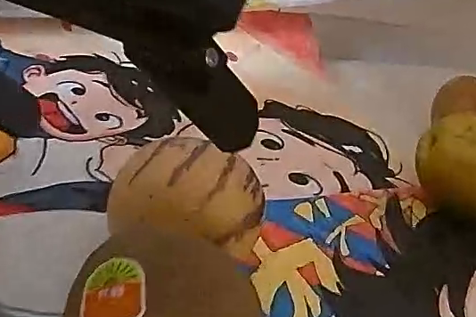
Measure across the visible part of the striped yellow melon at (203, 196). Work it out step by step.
Physical span ≈ 4.9 cm
Endpoints: (116, 177), (263, 210)
Apparent span = √((263 − 116)² + (210 − 177)²) = 151 px
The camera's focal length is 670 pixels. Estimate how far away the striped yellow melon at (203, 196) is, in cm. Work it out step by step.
Distance = focal length × physical span / apparent span = 670 × 4.9 / 151 = 21.7 cm
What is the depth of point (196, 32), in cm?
14.1
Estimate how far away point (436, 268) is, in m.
0.267
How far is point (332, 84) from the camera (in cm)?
37.8
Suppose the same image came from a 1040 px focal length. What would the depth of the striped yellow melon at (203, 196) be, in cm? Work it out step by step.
Distance = focal length × physical span / apparent span = 1040 × 4.9 / 151 = 33.7 cm
